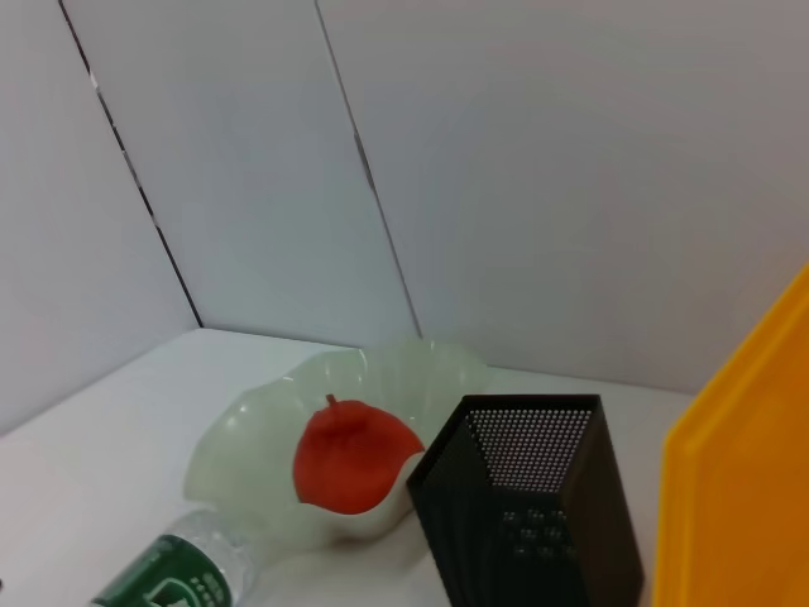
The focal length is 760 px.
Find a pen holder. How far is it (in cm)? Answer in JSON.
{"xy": [531, 505], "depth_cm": 31.1}
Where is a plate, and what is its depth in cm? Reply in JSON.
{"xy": [253, 443], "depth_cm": 57.0}
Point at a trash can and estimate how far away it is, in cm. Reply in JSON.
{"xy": [747, 481], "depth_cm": 32.1}
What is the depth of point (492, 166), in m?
0.54
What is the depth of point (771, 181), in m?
0.42
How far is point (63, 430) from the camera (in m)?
0.80
